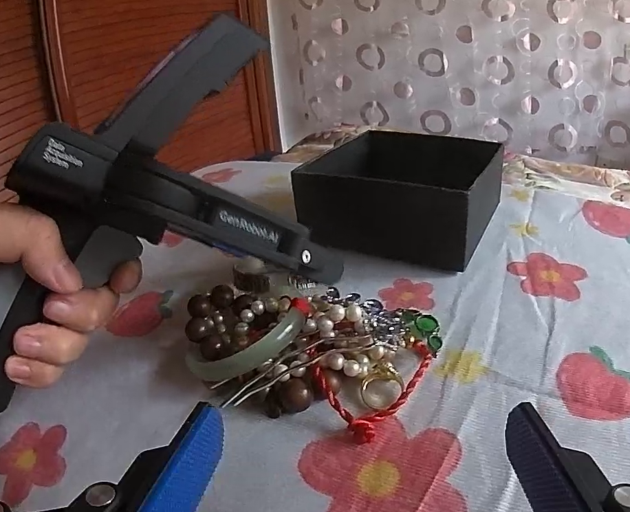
Question: Is the point at (404, 476) out past 36 centimeters from the camera?
Answer: No.

Question: the depth at the point at (551, 394)? Measure in centimetres. Reply in plain English.
Answer: The distance from the camera to the point at (551, 394) comes out to 16.8 centimeters.

Question: The point at (463, 60) or the point at (1, 312): which one is farther away from the camera? Reply in plain English.
Answer: Between the point at (463, 60) and the point at (1, 312), the one lying at greater depth is the point at (463, 60).

Question: Report the depth value at the point at (128, 504). Measure in centimetres. Reply in plain English.
Answer: The depth of the point at (128, 504) is 6.8 centimeters.

Question: Let me know the depth of the point at (429, 10). Measure in centimetres. Reply in plain English.
Answer: The distance from the camera to the point at (429, 10) is 178.4 centimeters.

Question: What's the distance to the point at (535, 185) from the camera position? Measure in centimetres. Reply in plain English.
Answer: The distance from the camera to the point at (535, 185) is 108.4 centimeters.

